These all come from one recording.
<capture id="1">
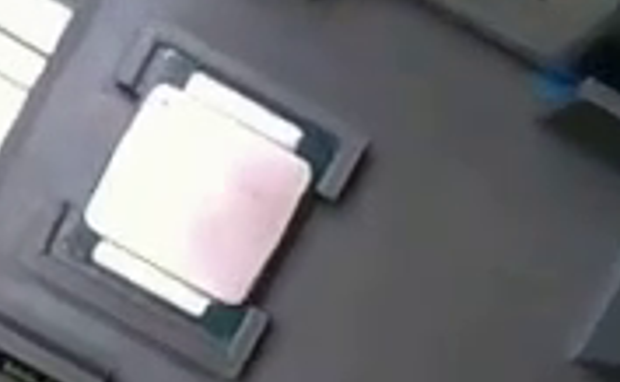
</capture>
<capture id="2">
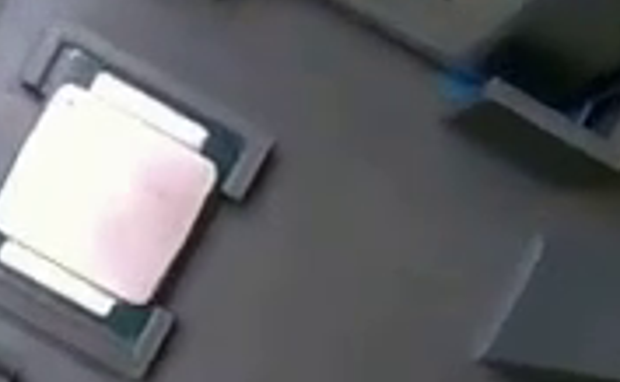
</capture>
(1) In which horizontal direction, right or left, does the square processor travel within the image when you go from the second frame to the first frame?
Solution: right
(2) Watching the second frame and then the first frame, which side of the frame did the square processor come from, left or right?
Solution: left
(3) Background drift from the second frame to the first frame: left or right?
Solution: right
